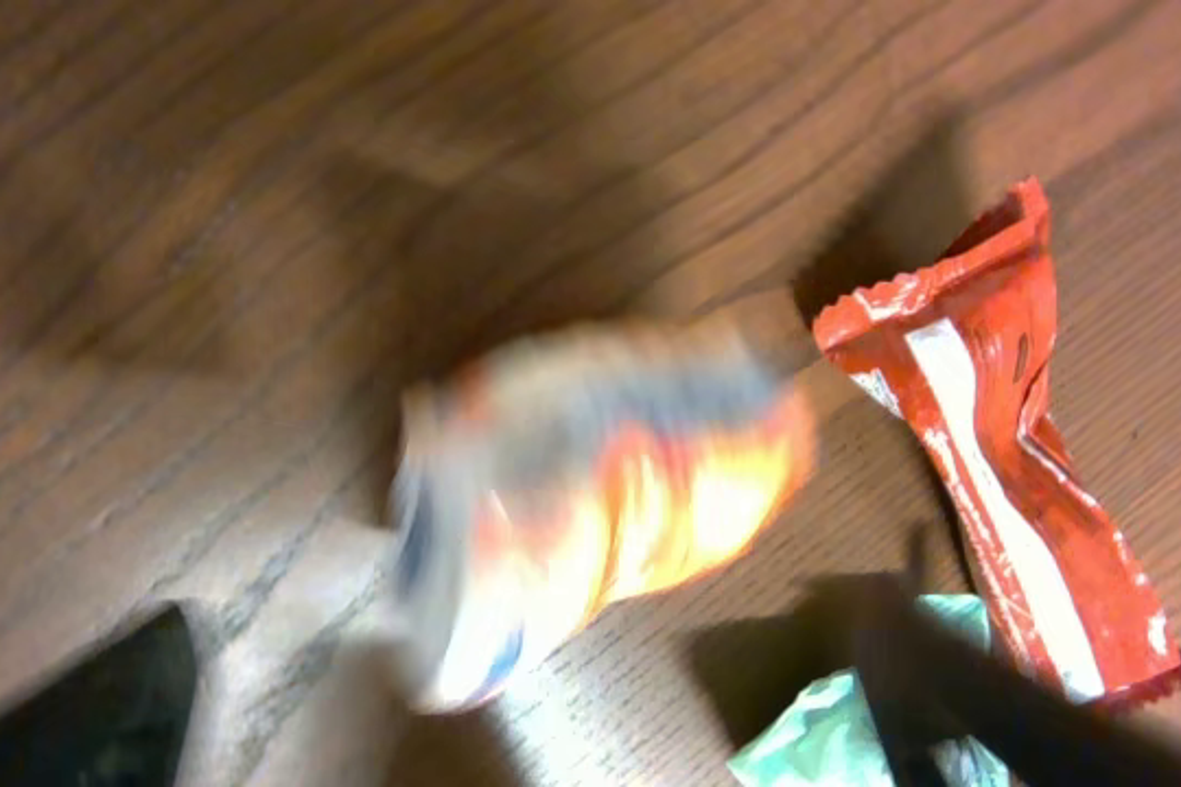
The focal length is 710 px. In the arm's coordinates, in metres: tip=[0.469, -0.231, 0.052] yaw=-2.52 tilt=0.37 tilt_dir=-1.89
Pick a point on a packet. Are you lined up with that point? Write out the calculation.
Packet: at (609, 451)
Where the gripper would land: (456, 557)
Error right in the image ≈ 0.030 m
Error up in the image ≈ 0.016 m
Image right, in the arm's axes = (cos(yaw), sin(yaw)) = (cos(-2.52), sin(-2.52)) = (-0.813, -0.582)
Image up, in the arm's axes = (-sin(yaw), cos(yaw)) = (0.582, -0.813)
Move = error right * image right + error up * image up = 0.030 * (-0.813, -0.582) + 0.016 * (0.582, -0.813) = (-0.015, -0.030) m
Goal = tip + move = (0.469, -0.231) + (-0.015, -0.030) = (0.454, -0.261) m
Distance to move = sqrt((-0.015)^2 + (-0.030)^2) = 0.034 m
Lined up (within 0.02 m)? 0.034 >= 0.02, so no
